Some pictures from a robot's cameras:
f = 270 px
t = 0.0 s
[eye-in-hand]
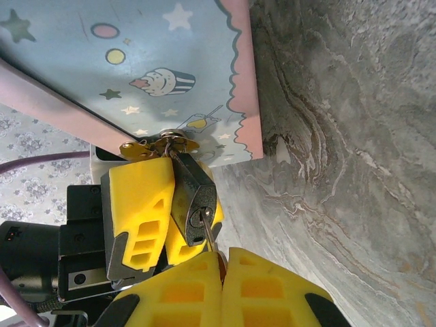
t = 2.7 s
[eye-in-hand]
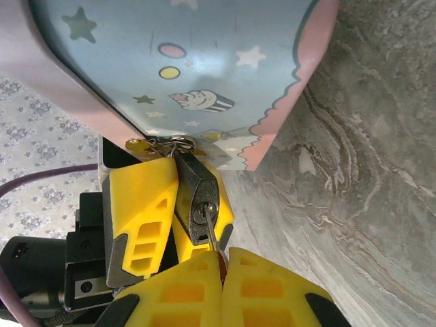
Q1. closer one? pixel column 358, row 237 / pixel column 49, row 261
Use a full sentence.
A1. Of pixel column 358, row 237 and pixel column 49, row 261, the lower depth value goes to pixel column 358, row 237.

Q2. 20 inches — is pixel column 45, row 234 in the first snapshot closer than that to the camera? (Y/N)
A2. Y

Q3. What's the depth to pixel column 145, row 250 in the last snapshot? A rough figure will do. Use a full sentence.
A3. Pixel column 145, row 250 in the last snapshot is at a depth of 5 inches.

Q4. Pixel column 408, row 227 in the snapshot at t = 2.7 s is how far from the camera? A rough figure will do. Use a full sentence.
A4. The depth of pixel column 408, row 227 in the snapshot at t = 2.7 s is 4 inches.

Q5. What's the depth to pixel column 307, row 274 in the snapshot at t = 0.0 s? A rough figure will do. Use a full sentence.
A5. Looking through the camera, pixel column 307, row 274 in the snapshot at t = 0.0 s is about 6 inches away.

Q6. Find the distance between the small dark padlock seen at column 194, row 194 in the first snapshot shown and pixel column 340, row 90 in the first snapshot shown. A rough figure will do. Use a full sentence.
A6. A string stretched from the small dark padlock seen at column 194, row 194 in the first snapshot shown to pixel column 340, row 90 in the first snapshot shown would measure 3 inches.

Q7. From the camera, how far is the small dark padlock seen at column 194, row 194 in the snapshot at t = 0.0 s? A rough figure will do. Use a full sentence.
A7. The camera is separated from the small dark padlock seen at column 194, row 194 in the snapshot at t = 0.0 s by 4 inches.

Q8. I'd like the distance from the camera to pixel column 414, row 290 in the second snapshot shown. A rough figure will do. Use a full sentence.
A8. The depth of pixel column 414, row 290 in the second snapshot shown is 4 inches.

